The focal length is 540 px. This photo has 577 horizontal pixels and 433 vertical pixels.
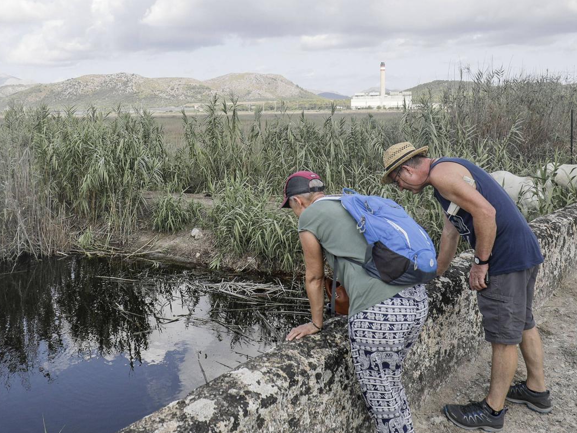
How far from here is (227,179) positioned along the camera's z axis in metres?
7.88

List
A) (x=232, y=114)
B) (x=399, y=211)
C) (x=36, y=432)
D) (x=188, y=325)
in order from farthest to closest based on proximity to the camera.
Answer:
(x=232, y=114)
(x=188, y=325)
(x=36, y=432)
(x=399, y=211)

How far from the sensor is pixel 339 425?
7.98 ft

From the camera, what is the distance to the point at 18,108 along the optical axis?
887cm

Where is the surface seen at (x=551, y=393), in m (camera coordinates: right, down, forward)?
(1.54, 1.07, 3.54)

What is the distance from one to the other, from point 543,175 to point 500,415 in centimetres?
419

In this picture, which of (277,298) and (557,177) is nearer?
(277,298)

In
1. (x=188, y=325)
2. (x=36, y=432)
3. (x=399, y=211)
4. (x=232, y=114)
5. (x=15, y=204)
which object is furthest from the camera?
(x=232, y=114)

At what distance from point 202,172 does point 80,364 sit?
5167mm

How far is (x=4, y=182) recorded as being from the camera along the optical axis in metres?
7.05

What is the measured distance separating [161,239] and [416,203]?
137 inches

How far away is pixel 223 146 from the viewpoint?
9.05 metres

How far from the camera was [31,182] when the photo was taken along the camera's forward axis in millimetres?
7116

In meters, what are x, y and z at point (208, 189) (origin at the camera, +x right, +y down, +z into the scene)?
(-1.37, -0.45, 8.93)

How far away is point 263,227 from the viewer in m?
6.64

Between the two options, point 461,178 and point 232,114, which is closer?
point 461,178

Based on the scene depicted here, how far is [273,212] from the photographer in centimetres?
689

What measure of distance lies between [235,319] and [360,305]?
339 centimetres

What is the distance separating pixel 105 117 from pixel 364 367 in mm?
8221

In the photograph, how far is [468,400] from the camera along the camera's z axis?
3350 mm

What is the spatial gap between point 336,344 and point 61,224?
240 inches

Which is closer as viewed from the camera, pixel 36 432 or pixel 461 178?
pixel 461 178

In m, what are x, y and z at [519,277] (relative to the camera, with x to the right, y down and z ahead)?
(1.15, 0.32, 3.00)
